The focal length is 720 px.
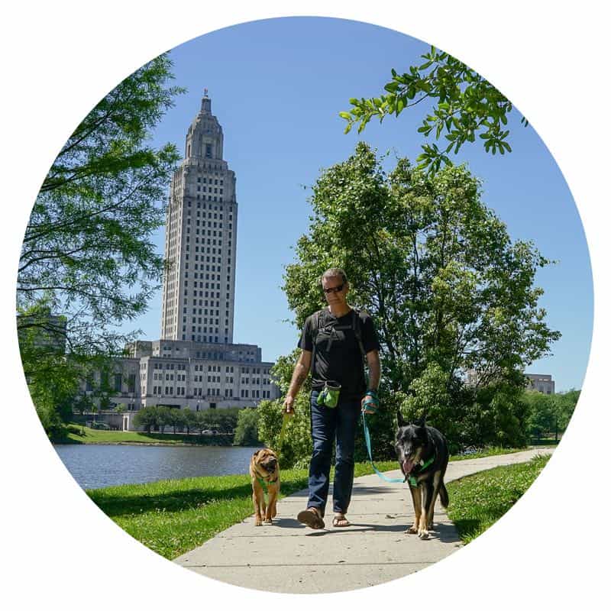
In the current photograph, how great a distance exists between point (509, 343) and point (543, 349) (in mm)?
816

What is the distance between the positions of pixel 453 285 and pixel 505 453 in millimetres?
4889

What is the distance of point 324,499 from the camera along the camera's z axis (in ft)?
19.2

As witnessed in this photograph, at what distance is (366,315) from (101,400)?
276 inches

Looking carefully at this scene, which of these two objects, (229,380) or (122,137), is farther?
(229,380)

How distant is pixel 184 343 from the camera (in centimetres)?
1237

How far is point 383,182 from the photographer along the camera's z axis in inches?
716

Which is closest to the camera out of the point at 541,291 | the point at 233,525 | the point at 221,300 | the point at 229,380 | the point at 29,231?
the point at 233,525

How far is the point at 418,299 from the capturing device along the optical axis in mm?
18156

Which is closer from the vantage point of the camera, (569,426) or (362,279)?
(569,426)

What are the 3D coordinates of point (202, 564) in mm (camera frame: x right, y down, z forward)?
(-732, 1829, 5113)

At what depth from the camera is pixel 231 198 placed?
11.5m

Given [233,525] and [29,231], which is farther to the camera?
[29,231]

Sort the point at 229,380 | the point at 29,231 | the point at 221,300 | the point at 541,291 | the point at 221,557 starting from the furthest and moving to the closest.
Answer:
1. the point at 541,291
2. the point at 229,380
3. the point at 221,300
4. the point at 29,231
5. the point at 221,557

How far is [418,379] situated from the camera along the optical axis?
16469 mm

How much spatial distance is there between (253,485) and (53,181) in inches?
237

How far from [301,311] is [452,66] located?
34.2ft

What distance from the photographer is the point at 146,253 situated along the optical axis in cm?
1090

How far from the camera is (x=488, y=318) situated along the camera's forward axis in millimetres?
18188

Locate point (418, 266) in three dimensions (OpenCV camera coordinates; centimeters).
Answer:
(289, -101, 1853)

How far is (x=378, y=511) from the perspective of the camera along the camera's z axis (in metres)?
6.60

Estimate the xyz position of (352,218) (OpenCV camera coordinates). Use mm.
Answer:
(1110, -2066, 17078)

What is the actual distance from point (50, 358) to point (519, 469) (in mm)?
7071
